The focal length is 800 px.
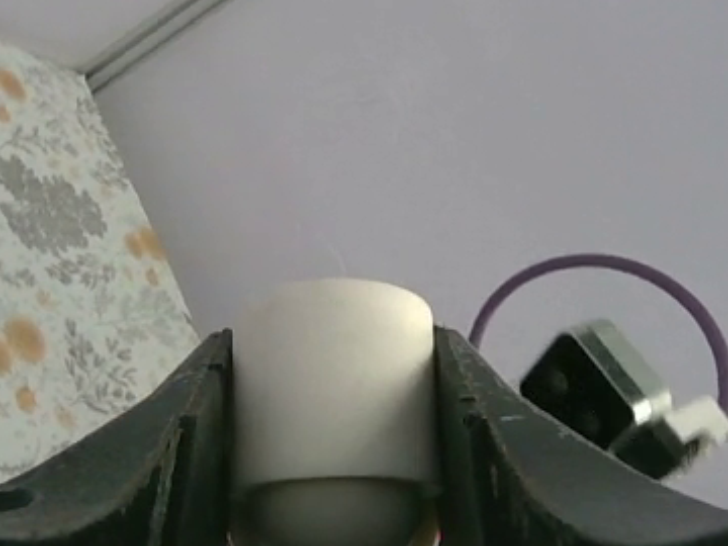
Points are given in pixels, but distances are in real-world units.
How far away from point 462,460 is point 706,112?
77.8cm

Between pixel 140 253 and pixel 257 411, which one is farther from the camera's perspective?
pixel 140 253

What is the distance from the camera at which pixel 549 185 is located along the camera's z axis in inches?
32.56

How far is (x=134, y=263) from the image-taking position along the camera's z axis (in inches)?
32.35

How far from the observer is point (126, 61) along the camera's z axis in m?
0.95

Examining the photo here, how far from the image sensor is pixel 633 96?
80.5 cm

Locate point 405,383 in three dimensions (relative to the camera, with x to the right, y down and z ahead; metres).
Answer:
(0.006, 0.017, 0.125)

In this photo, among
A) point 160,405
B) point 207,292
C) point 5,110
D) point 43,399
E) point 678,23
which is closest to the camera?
point 160,405

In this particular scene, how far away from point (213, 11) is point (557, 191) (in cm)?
45.8

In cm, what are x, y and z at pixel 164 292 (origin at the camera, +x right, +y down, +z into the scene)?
(-21.5, 2.0, 85.0)

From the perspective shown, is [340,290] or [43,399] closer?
[340,290]

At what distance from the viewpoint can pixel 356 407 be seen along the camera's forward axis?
121 millimetres

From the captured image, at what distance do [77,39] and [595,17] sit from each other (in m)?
0.57

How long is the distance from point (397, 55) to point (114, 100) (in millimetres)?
361

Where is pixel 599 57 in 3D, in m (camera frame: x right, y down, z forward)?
(0.243, -0.223, 0.816)

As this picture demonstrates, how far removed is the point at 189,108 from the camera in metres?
0.94

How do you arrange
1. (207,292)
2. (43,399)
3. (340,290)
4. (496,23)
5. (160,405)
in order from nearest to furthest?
(160,405) < (340,290) < (43,399) < (496,23) < (207,292)

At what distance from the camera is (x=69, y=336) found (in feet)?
2.17

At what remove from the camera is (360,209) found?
0.88m

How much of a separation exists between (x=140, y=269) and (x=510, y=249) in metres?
0.39

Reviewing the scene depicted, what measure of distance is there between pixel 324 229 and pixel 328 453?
0.78 m

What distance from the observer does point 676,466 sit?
27.7 centimetres

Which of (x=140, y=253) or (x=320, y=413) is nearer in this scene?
(x=320, y=413)
